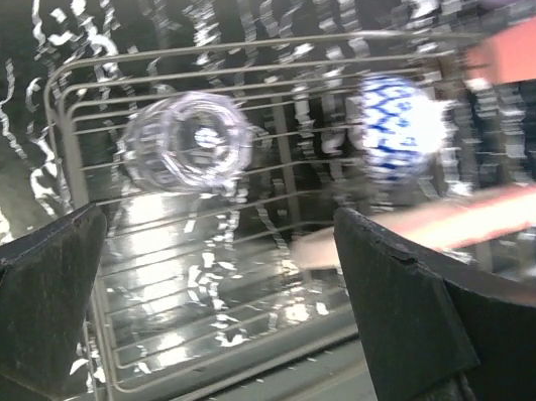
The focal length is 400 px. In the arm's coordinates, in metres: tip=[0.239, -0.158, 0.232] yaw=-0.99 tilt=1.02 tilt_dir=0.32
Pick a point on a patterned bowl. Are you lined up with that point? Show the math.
Patterned bowl: at (399, 129)
Going straight down, the gripper lands at: (127, 205)
Offset right in the image: about 0.201 m
Offset up in the image: about 0.066 m
Image right, in the arm's axes = (cos(yaw), sin(yaw)) = (cos(-0.99), sin(-0.99)) = (0.549, -0.836)
Image up, in the arm's axes = (-sin(yaw), cos(yaw)) = (0.836, 0.549)
Move = offset right * image right + offset up * image up = 0.201 * (0.549, -0.836) + 0.066 * (0.836, 0.549) = (0.166, -0.132) m
Goal = tip + move = (0.239, -0.158) + (0.166, -0.132) = (0.405, -0.290) m
Distance to move = sqrt(0.166^2 + (-0.132)^2) = 0.212 m
Lined up (within 0.02 m)? 0.212 >= 0.02, so no
